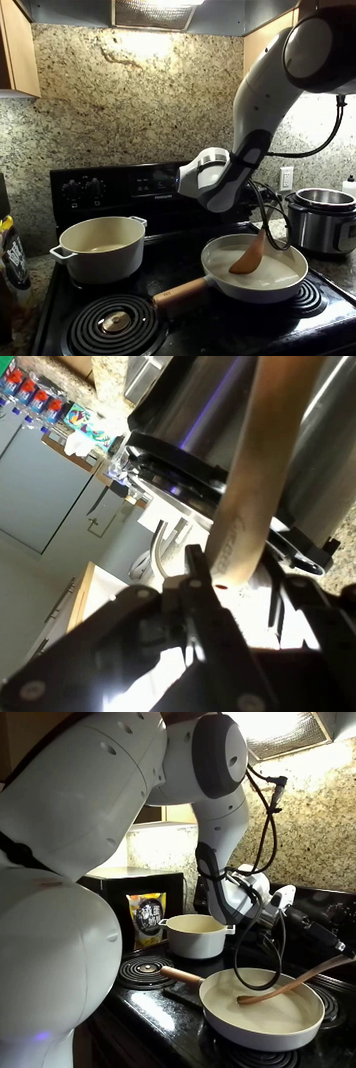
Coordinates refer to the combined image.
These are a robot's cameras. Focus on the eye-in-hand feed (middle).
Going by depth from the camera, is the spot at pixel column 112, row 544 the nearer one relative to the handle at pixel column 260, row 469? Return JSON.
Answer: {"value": false}
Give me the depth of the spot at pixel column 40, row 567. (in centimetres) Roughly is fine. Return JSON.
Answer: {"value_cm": 519}
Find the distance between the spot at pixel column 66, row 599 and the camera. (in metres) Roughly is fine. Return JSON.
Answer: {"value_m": 1.43}
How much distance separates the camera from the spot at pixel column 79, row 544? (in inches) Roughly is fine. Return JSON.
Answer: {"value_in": 202}
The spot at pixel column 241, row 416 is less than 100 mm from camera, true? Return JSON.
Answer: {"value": false}
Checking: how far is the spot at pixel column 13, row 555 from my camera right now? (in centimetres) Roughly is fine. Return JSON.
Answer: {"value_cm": 505}
